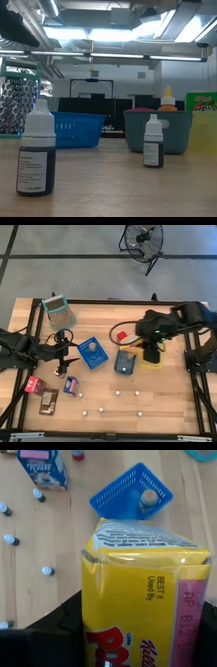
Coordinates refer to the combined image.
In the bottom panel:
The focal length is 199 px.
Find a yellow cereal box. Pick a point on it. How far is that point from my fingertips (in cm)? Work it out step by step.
Where the fingertips would meet: at (133, 590), depth ≈ 10.9 cm
Yellow cereal box: at (142, 588), depth ≈ 6.1 cm
Forward = object depth − fingertip depth = 6.1 − 10.9 = -4.8 cm
Right of the fingertips ≈ -0.2 cm
Down from the fingertips ≈ -0.9 cm
Straight-line distance = √(forward² + right² + down²) = √((-4.8)² + (-0.2)² + (-0.9)²) = 4.9 cm
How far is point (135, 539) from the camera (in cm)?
7.1
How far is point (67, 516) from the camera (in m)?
0.483
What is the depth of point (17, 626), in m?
0.435
